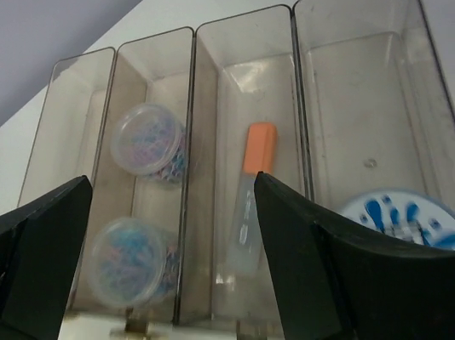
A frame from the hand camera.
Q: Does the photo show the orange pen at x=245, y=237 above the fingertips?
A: no
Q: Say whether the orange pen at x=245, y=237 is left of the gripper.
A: no
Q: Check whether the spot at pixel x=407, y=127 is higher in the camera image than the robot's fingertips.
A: yes
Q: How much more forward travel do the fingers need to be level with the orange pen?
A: around 2.3 cm
